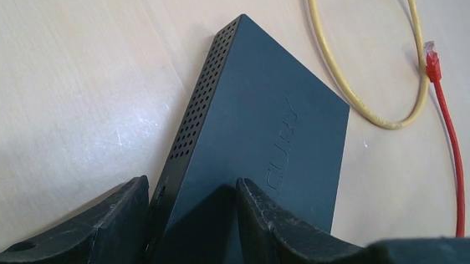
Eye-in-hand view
Would you need to slide right to line up with the switch at (270,135)? Answer: yes
Robot, is the loose red plug at (433,64) under 10in from your finger tips? Answer: no
What distance along the pointing axis separates the jaws from the switch at (270,135) in inches? Leave out the unit. Answer: 1.1
